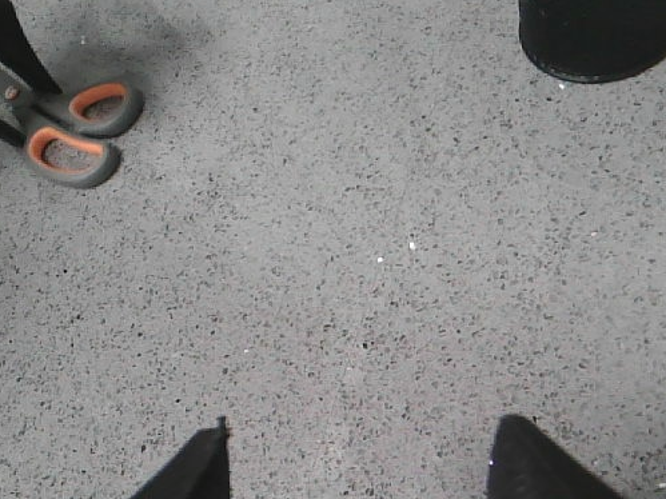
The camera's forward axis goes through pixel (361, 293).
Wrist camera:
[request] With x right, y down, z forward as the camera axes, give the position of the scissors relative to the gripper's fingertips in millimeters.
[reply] (-185, -133, 302)
